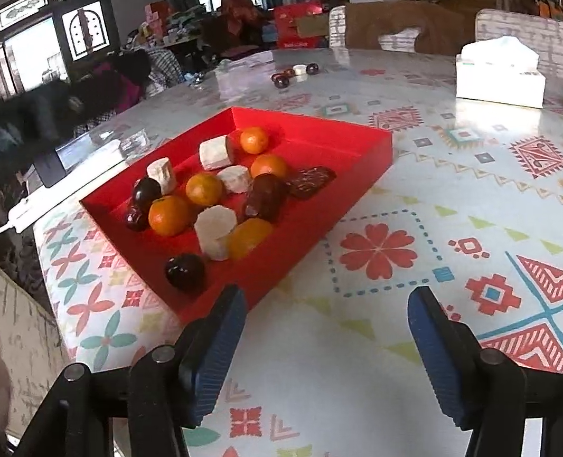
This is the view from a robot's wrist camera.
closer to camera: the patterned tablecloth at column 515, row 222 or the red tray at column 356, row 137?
The patterned tablecloth.

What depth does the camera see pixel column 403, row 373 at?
Approx. 14.6 cm.

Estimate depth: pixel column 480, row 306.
Approx. 16.0 cm.

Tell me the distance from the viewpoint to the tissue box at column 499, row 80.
Approx. 34.2 cm.

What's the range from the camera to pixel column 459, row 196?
Approx. 23.8 cm.

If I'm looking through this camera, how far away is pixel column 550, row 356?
Approx. 12.0 cm.

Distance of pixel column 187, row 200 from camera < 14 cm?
Nope.

